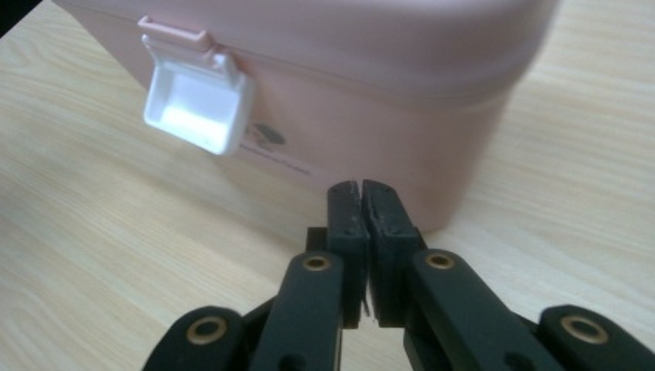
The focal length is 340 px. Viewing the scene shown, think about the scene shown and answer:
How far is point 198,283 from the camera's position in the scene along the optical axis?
213 mm

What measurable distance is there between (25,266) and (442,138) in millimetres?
297

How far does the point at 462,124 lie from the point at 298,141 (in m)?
0.078

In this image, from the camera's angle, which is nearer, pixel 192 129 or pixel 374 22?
pixel 374 22

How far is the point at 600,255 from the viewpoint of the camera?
177 mm

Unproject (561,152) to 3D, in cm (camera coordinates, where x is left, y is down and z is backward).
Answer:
(-14.4, -2.0, -20.5)

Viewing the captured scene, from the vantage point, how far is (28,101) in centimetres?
32.2

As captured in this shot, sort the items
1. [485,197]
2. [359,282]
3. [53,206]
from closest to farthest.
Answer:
[359,282] < [485,197] < [53,206]

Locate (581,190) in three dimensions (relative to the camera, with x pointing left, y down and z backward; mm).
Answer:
(-148, 3, -193)

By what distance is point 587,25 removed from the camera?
0.241 metres

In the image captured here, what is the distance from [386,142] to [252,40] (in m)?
0.056

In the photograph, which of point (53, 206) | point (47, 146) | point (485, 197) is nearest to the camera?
point (485, 197)

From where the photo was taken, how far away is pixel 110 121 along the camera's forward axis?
28.9 cm

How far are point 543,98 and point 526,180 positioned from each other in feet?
0.209

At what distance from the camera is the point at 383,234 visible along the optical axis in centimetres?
7.7

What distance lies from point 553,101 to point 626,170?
0.059 meters

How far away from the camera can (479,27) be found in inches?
2.83

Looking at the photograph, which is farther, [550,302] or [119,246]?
[119,246]

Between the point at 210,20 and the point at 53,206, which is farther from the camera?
the point at 53,206

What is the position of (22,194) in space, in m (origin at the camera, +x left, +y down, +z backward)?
(0.248, 0.007, -0.272)

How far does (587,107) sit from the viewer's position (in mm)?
214

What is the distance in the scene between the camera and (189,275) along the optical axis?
21.6cm

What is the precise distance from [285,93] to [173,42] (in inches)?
1.62
